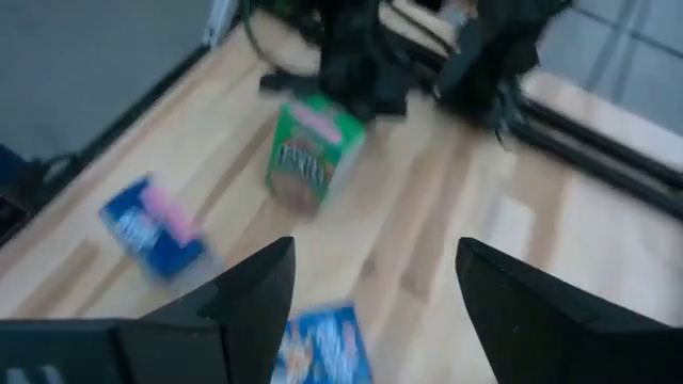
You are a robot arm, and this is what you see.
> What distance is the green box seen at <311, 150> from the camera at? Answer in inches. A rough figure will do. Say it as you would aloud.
Thirteen inches.
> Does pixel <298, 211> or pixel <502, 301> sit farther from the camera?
Pixel <298, 211>.
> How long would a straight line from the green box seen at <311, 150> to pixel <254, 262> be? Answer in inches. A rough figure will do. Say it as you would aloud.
Ten inches.
